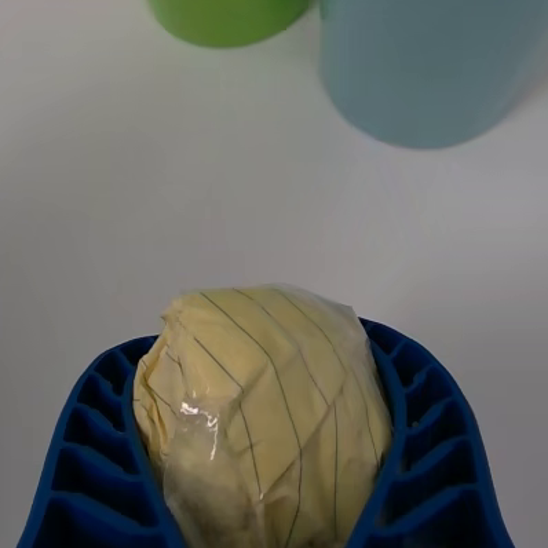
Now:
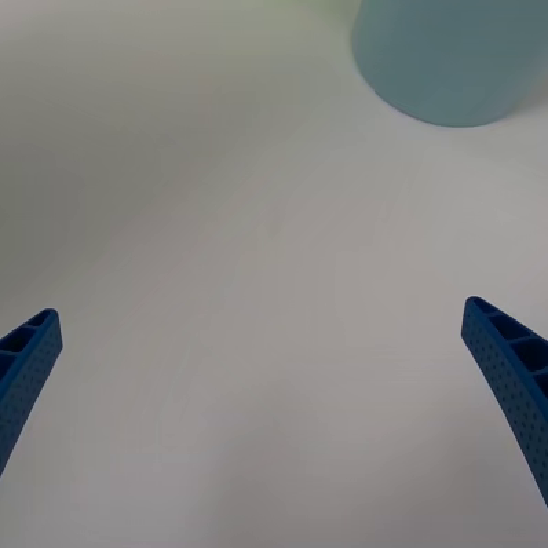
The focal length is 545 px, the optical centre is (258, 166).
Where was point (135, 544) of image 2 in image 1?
out of view
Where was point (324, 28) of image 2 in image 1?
[288, 70]
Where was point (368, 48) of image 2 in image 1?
[339, 86]
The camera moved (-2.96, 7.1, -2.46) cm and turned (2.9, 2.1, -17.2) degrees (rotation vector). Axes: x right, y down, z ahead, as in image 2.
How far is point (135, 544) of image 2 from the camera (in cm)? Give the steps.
Match in image 1: out of view, so can't triangulate
Estimated depth ≈ 27.0 cm
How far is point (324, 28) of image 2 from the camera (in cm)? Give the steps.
Match in image 1: (288, 70)
Lens distortion: small
Corrected for the turn = (288, 70) rotated by (-2.9, -2.1, 17.2) degrees = (291, 108)
Disparity in y = 108 - 28 = 80 px
Pixels from centre = 108 - 166 = -58 px
Depth = (focal length × move down - pixels from centre × move ahead) / disparity = (545 × 7.1 - (-58) × (-2.46)) / 80 = (3869.5 - 142.68) / 80 = 3726.82 / 80 = 46.6 cm
